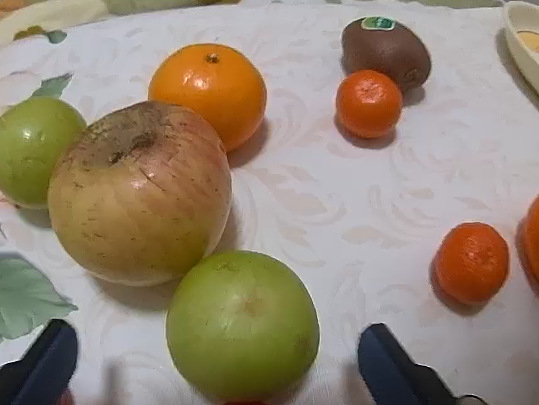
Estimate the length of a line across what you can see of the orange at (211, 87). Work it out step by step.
True size ~ 5.6 cm
Edges: (167, 57), (262, 122)
Size in pixels = sqrt((262 - 167)**2 + (122 - 57)**2) = 115 px
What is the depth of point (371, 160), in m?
0.19
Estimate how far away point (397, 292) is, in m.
0.16
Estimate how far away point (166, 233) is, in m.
0.12
